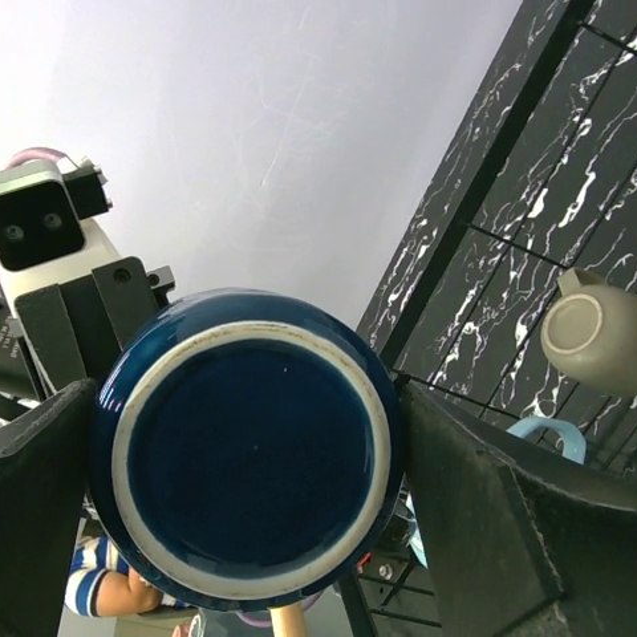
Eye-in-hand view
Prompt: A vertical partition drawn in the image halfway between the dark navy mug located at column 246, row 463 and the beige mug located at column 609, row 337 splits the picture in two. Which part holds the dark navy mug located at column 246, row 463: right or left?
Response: left

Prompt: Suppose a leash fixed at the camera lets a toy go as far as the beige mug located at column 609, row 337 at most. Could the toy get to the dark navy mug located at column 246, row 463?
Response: yes

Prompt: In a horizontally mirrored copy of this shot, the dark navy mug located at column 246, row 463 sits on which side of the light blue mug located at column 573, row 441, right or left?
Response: right

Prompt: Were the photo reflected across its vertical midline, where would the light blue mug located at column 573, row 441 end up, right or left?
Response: left

